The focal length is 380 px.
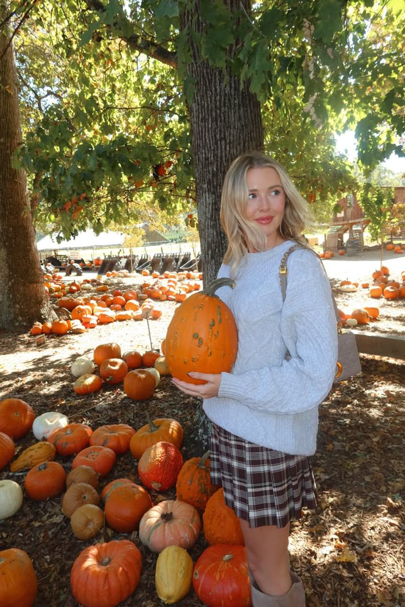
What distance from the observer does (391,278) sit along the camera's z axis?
12820 mm

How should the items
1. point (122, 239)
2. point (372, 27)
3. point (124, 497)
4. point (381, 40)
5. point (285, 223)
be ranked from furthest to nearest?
point (122, 239)
point (372, 27)
point (381, 40)
point (124, 497)
point (285, 223)

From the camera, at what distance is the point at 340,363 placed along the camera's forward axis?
2.78 metres

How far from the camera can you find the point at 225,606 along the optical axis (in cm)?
201

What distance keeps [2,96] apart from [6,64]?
2.10 ft

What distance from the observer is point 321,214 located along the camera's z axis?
20953mm

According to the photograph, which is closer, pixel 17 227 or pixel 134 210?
pixel 17 227

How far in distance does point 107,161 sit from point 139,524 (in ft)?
10.6

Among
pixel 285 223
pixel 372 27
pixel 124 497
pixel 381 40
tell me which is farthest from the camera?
pixel 372 27

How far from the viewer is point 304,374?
1478 mm

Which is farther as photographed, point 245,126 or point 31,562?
point 245,126

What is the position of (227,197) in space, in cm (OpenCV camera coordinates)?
(12, -51, 183)

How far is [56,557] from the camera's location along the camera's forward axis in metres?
2.45

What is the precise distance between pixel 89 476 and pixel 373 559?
6.56 feet

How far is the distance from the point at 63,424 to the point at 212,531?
2.05 metres

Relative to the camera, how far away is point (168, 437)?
10.8 ft

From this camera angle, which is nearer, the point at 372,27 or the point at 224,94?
the point at 224,94

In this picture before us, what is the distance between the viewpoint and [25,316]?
7.98 m

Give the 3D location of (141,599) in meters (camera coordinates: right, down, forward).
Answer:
(-0.34, 1.68, 2.16)

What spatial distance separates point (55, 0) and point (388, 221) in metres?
12.8

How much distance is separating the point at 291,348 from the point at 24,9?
16.1 feet

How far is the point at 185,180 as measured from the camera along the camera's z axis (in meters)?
4.26

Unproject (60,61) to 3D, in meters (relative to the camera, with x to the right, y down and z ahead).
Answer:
(-3.96, -6.78, 10.66)
